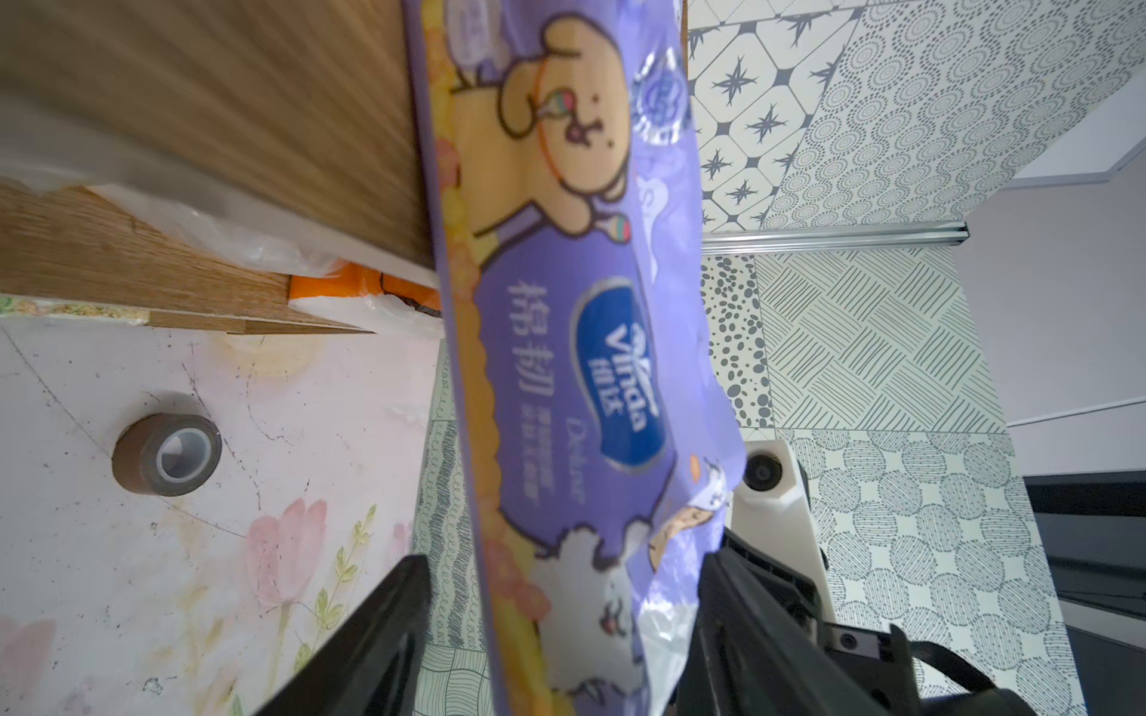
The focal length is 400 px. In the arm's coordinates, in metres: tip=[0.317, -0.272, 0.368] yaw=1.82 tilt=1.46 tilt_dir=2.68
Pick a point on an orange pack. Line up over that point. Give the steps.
Orange pack: at (365, 286)
Where the gripper would land: left of the picture
Error right in the picture ≈ 0.056 m
Error up in the picture ≈ 0.118 m
Picture right, in the arm's axes = (cos(yaw), sin(yaw)) = (cos(1.82), sin(1.82)) = (-0.247, 0.969)
Picture up, in the arm's axes = (-sin(yaw), cos(yaw)) = (-0.969, -0.247)
Move = error right * picture right + error up * picture up = 0.056 * (-0.247, 0.969) + 0.118 * (-0.969, -0.247) = (-0.128, 0.025) m
Goal = tip + move = (0.317, -0.272) + (-0.128, 0.025) = (0.189, -0.247) m
Length of the move = sqrt((-0.128)^2 + 0.025^2) = 0.130 m
Already lined up (within 0.02 m)? 0.130 >= 0.02, so no
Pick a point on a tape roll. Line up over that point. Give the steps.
Tape roll: at (168, 455)
Where the gripper would land: left of the picture
Error right in the picture ≈ 0.143 m
Error up in the picture ≈ 0.054 m
Picture right, in the arm's axes = (cos(yaw), sin(yaw)) = (cos(1.82), sin(1.82)) = (-0.247, 0.969)
Picture up, in the arm's axes = (-sin(yaw), cos(yaw)) = (-0.969, -0.247)
Move = error right * picture right + error up * picture up = 0.143 * (-0.247, 0.969) + 0.054 * (-0.969, -0.247) = (-0.088, 0.125) m
Goal = tip + move = (0.317, -0.272) + (-0.088, 0.125) = (0.229, -0.147) m
Length of the move = sqrt((-0.088)^2 + 0.125^2) = 0.153 m
Already lined up (within 0.02 m)? 0.153 >= 0.02, so no
